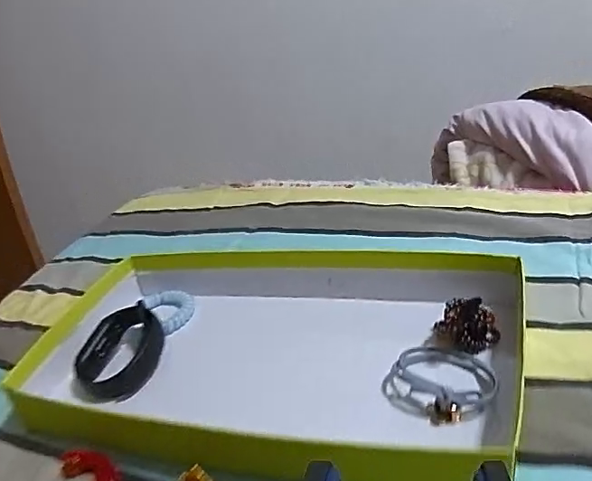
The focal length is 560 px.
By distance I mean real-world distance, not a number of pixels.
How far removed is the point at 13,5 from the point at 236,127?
0.704 metres

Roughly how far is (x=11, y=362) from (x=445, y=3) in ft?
4.250

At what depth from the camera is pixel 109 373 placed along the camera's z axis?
0.326 metres

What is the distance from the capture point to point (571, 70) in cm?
138.8

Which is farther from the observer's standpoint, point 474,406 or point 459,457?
point 474,406

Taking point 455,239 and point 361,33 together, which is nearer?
point 455,239

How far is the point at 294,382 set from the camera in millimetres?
289

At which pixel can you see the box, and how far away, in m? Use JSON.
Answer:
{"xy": [261, 447], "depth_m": 0.219}

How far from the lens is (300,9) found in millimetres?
1294

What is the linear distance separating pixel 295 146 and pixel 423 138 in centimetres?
34.0

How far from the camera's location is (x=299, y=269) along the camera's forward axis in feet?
1.176

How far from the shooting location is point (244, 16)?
50.92 inches

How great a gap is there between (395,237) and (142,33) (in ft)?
3.654

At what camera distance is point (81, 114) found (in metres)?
1.359

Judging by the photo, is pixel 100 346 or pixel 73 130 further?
pixel 73 130

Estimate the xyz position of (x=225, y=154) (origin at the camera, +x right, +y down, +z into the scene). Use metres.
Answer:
(-0.186, -0.226, 1.434)

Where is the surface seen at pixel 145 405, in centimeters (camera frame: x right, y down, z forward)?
(-8.7, 8.8, 29.4)

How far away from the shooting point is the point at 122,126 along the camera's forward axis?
138.2 centimetres
